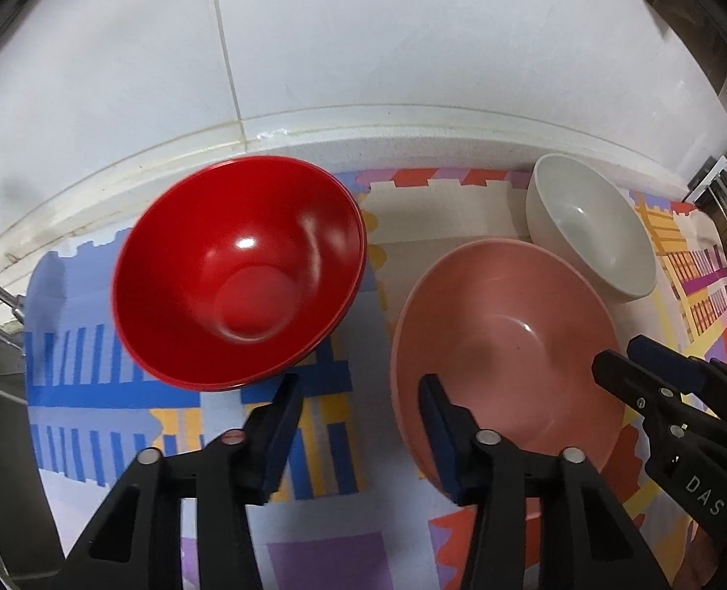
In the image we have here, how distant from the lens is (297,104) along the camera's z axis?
16.0cm

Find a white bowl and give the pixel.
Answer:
(589, 227)

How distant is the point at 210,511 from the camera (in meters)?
0.05

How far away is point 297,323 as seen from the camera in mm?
143

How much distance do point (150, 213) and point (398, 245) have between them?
145 mm

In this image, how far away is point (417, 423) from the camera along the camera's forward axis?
10.5cm

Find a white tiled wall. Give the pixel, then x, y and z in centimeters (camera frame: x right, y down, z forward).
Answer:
[364, 47], at (0.1, -14.6, 13.1)

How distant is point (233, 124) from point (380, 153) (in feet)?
0.34

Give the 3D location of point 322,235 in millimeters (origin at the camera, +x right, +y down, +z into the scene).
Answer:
(-20, -29, 142)

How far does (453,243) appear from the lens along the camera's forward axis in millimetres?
187

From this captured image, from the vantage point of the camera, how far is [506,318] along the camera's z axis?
146 mm

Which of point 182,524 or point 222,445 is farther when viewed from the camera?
point 182,524

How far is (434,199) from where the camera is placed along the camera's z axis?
0.20 metres

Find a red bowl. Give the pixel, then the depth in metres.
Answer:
(239, 276), 0.154 metres

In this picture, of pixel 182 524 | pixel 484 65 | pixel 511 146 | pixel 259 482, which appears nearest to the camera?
pixel 259 482

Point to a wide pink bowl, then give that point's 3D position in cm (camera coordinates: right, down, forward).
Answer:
(506,354), at (7.5, 3.1, 14.4)

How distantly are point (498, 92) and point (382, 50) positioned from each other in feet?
0.31

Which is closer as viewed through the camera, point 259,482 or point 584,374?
point 259,482

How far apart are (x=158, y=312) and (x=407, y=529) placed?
162 millimetres

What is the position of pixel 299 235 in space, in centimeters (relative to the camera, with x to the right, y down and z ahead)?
(-3.3, -3.1, 15.1)

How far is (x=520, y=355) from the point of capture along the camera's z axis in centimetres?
14.3
